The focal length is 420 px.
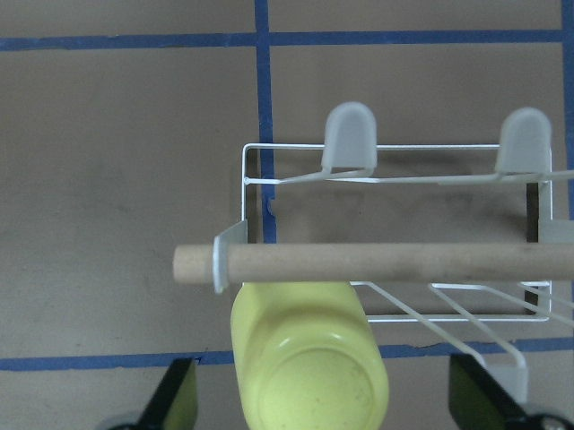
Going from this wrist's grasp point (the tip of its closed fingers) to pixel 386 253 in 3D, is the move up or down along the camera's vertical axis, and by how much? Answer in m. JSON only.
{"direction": "up", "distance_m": 0.044}

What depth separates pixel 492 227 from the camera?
31.8 cm

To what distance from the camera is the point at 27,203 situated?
30.8 centimetres

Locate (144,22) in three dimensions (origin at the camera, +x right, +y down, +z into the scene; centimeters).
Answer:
(-10.7, -14.2, 30.8)

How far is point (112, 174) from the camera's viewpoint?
0.31 m

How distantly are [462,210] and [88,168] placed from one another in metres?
0.28

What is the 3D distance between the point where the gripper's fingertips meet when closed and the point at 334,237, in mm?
161

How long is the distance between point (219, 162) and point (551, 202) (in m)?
0.25

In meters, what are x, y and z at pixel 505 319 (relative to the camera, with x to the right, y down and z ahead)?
(0.165, 0.079, 0.316)

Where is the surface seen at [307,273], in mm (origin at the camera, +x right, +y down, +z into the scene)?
(6, 20, 143)

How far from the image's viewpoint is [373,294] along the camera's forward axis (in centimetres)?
31.5

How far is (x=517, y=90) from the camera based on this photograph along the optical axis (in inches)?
12.42

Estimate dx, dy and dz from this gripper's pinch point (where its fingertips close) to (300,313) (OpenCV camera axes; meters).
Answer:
(-0.007, -0.018, 0.007)

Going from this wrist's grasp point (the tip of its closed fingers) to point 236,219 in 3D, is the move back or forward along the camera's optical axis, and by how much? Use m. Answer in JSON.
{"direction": "forward", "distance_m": 0.152}

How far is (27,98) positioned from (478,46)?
33.9cm

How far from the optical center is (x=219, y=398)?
1.033 feet

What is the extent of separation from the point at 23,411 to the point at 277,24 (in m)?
0.35

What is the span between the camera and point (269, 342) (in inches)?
6.32

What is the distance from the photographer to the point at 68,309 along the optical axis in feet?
1.02

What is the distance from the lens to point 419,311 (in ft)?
1.04

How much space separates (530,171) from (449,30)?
19.8 centimetres

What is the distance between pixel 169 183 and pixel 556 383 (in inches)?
13.17
